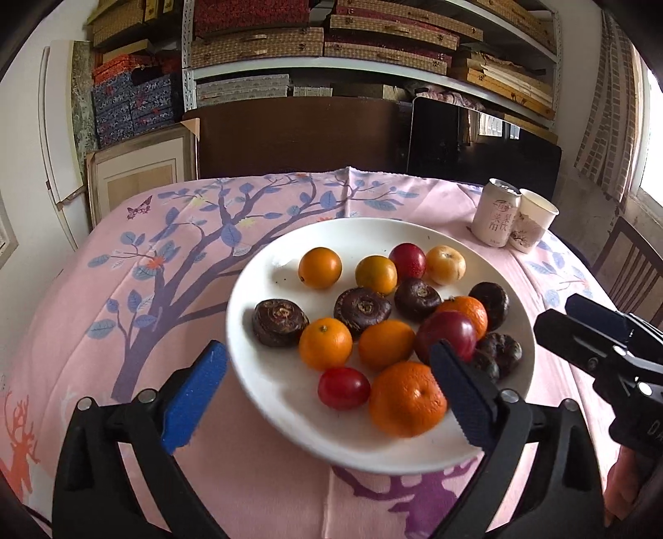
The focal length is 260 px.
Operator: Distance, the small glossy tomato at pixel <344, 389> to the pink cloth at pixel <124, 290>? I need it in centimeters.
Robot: 25.7 cm.
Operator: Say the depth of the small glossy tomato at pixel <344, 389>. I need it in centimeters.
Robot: 13.8 cm.
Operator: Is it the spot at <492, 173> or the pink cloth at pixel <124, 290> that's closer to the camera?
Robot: The pink cloth at pixel <124, 290>.
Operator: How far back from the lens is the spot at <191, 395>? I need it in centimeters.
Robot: 7.4 cm.
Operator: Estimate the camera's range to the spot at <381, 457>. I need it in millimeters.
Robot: 107 mm.
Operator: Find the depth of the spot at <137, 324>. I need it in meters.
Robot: 0.190 m.
